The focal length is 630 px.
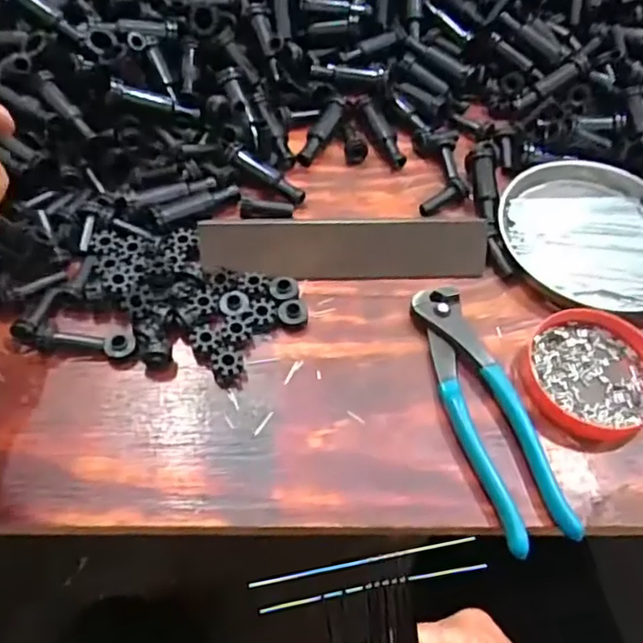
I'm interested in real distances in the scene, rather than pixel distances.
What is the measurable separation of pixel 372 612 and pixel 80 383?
215 millimetres

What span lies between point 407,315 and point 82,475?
0.707 ft

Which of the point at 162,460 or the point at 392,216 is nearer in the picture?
the point at 162,460

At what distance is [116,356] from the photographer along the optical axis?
373 millimetres

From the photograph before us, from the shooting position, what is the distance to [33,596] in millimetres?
988

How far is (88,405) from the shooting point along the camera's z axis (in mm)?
367

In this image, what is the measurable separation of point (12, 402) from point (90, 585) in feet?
2.590

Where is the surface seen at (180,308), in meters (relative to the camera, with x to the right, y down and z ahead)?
(-0.087, -0.008, 0.385)

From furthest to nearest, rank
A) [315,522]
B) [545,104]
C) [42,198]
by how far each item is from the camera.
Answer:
[545,104] > [42,198] > [315,522]

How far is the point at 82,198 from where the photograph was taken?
1.456ft

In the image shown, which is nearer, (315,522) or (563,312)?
(315,522)

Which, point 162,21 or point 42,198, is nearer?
point 42,198

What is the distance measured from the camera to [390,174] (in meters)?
0.489

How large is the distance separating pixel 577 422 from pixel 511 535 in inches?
3.22

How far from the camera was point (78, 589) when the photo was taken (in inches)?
40.57

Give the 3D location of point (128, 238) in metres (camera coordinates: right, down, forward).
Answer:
(-0.130, -0.056, 0.422)

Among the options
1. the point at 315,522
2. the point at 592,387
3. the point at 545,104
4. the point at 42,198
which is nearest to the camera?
the point at 315,522

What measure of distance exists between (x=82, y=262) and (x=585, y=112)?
40.6 cm

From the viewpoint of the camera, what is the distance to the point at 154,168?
454mm

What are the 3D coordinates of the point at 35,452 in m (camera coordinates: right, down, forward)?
(-0.159, 0.072, 0.348)

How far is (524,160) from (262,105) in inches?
8.32

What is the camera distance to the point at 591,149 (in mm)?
492

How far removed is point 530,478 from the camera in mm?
347
